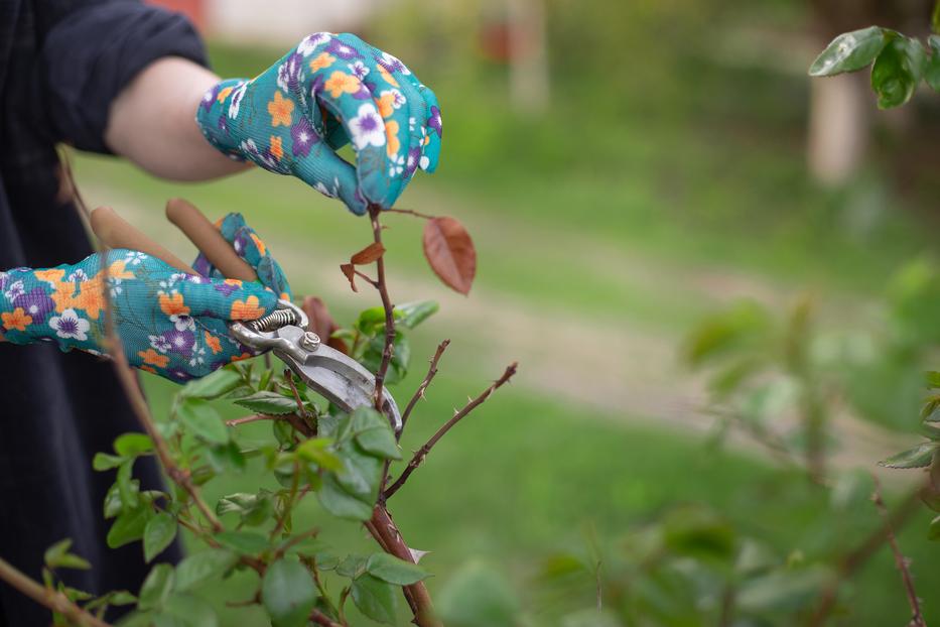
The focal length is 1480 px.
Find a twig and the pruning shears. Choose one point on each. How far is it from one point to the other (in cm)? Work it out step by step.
Twig: pixel (385, 305), depth ≈ 76.8 cm
Pruning shears: pixel (266, 329), depth ≈ 82.6 cm
Offset across the image ≈ 7.1 cm
Depth offset = 82.6 - 76.8 = 5.8 cm
Distance = √(offset across the image² + depth offset²) = √(7.1² + 5.8²) = 9.2 cm
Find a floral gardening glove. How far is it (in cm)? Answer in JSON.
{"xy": [329, 119], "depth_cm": 86.9}
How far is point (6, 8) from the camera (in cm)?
96.7
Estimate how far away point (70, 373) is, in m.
1.05
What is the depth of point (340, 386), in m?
0.81
